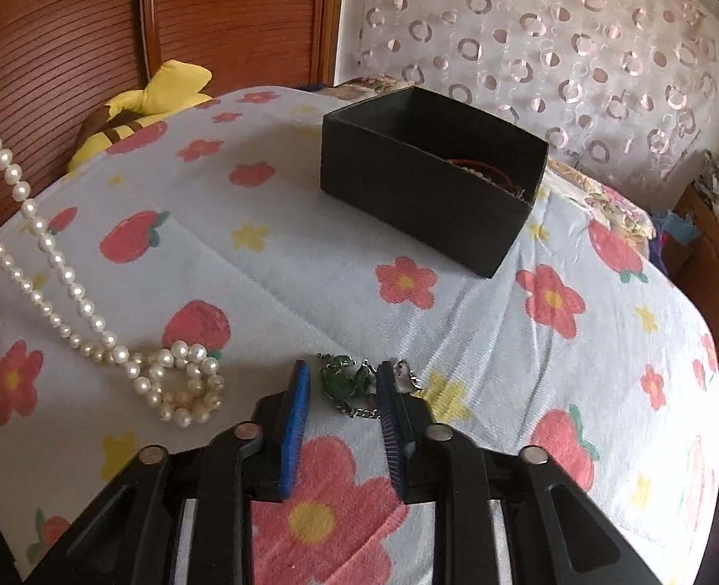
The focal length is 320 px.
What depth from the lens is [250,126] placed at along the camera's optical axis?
274 mm

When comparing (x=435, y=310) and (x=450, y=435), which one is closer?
(x=450, y=435)

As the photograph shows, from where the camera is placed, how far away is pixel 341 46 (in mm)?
1731

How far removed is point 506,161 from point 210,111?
1.060 feet

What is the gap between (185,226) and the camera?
0.578 feet

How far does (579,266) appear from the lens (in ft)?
0.655

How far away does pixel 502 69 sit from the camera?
4.531 feet

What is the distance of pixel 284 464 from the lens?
7.0 centimetres

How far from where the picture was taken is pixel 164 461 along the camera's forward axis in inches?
2.33

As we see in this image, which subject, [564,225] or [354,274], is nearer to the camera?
[354,274]

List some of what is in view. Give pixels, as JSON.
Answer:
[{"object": "reddish wooden headboard", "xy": [61, 22]}, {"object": "silver metal chain", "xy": [347, 384]}]

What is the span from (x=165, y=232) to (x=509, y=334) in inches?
8.30

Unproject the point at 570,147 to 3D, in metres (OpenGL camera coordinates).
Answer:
(1.288, 0.865, -1.461)

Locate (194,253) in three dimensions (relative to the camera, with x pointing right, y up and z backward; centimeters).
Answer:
(-9.4, 2.2, -16.3)

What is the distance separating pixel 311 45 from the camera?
3.155 ft

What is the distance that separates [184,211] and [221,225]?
0.113ft

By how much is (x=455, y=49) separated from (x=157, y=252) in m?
2.039

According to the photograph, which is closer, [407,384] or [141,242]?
[407,384]
